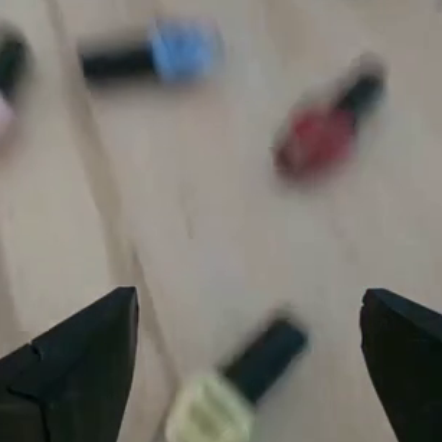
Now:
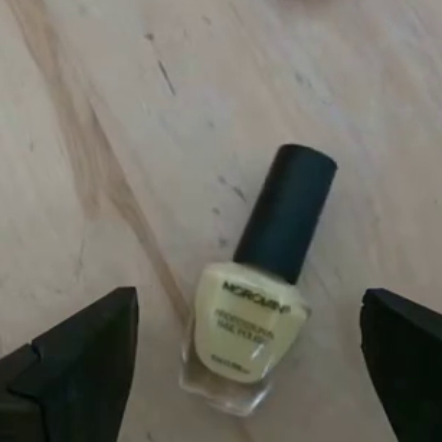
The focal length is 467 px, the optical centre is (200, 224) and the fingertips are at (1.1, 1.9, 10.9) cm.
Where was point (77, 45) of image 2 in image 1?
[129, 201]
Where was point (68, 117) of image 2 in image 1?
[115, 253]
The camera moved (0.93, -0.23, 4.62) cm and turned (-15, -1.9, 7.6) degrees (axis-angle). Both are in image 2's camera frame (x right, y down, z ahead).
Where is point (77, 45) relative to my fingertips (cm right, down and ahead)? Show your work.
Same point in image 1: (129, 201)
Lens distortion: small
Corrected for the turn = (129, 201) rotated by (15, 1.9, -7.6) degrees = (131, 84)
Parallax in x = 131 - 77 = 54 px
Pixels from centre = 131 - 200 = -69 px
Depth = (focal length × move right - pixels from centre × move ahead) / parallax = (467 × 0.93 - (-69) × 4.62) / 54 = (434.31 - (-318.78)) / 54 = 753.09 / 54 = 13.9 cm
Right of the camera = (x - centre x) × depth / focal length = (77 - 200) × 13.9 / 467 = -3.7 cm
Down from the camera = (y - centre y) × depth / focal length = (45 - 224) × 13.9 / 467 = -5.3 cm
Offset = (right, down, depth) - fingertips = (-3.7, -5.3, 13.9) - (1.1, 1.9, 10.9) = (-4.8, -7.2, 3.0) cm
Between the fingers? no
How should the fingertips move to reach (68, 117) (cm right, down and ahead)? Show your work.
Same point in image 1: (115, 253)
Lens distortion: small
Corrected for the turn = (115, 253) rotated by (15, 1.9, -7.6) degrees = (126, 140)
Parallax in x = 126 - 68 = 58 px
Pixels from centre = 126 - 200 = -74 px
Depth = (focal length × move right - pixels from centre × move ahead) / parallax = (467 × 0.93 - (-74) × 4.62) / 58 = (434.31 - (-341.88)) / 58 = 776.19 / 58 = 13.4 cm
Right of the camera = (x - centre x) × depth / focal length = (68 - 200) × 13.4 / 467 = -3.8 cm
Down from the camera = (y - centre y) × depth / focal length = (117 - 224) × 13.4 / 467 = -3.1 cm
Offset = (right, down, depth) - fingertips = (-3.8, -3.1, 13.4) - (1.1, 1.9, 10.9) = (-4.9, -5.0, 2.5) cm
Between the fingers? no
